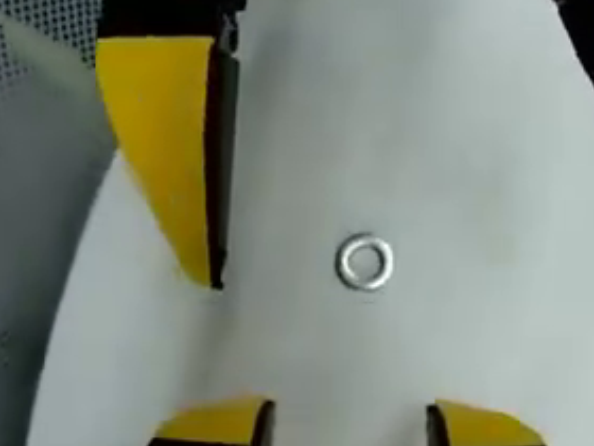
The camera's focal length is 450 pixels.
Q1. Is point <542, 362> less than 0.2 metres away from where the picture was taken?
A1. yes

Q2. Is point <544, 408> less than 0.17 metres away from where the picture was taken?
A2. yes

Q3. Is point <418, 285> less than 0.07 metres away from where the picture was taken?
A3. no

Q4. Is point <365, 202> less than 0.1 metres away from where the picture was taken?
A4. no

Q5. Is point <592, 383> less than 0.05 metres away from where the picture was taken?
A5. no

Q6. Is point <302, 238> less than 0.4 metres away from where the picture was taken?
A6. yes

